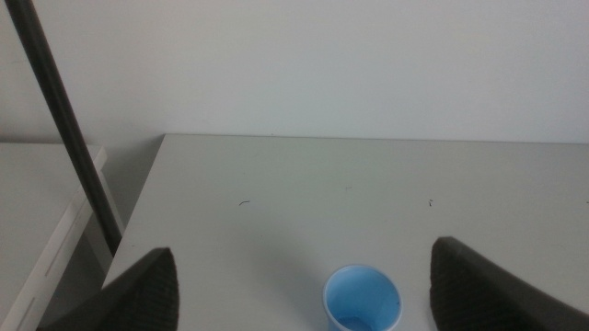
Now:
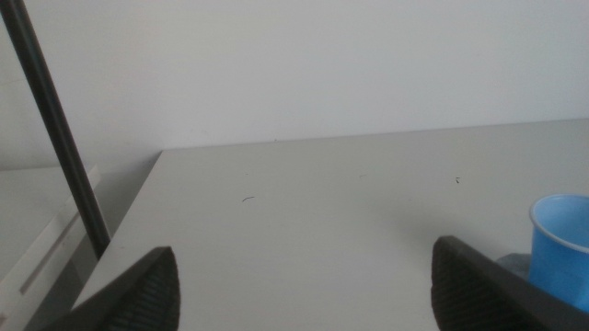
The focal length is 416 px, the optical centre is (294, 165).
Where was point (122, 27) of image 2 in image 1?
[131, 22]
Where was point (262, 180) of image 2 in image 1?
[258, 182]
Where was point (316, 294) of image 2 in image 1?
[297, 310]
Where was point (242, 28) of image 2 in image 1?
[249, 34]
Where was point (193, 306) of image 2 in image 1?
[195, 312]
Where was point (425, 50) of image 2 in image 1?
[422, 70]
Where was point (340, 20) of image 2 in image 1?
[344, 36]
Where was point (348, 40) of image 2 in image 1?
[350, 55]
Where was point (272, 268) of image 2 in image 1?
[263, 281]
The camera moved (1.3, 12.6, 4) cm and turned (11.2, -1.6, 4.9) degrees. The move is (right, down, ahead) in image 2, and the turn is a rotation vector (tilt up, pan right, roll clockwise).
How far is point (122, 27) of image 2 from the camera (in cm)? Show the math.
In image 1: (131, 22)
Lens distortion: small
Without the rotation = (131, 22) rotated by (-11.2, 1.6, -4.9) degrees = (143, 122)
Disparity in y = 122 − 27 = 95 px
Pixels from centre = 122 − 165 = -43 px
Depth = (focal length × move down − pixels from centre × move ahead) ÷ disparity = (416 × 12.6 − (-43) × 4) ÷ 95 = (5241.6 − (-172)) ÷ 95 = 5413.6 ÷ 95 = 57.0 cm
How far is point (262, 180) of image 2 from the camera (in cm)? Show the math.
In image 1: (258, 182)
Lens distortion: small
Without the rotation = (258, 182) rotated by (-11.2, 1.6, -4.9) degrees = (274, 268)
Disparity in y = 268 − 180 = 88 px
Pixels from centre = 268 − 165 = 103 px
Depth = (focal length × move down − pixels from centre × move ahead) ÷ disparity = (416 × 12.6 − 103 × 4) ÷ 88 = (5241.6 − 412) ÷ 88 = 4829.6 ÷ 88 = 54.9 cm
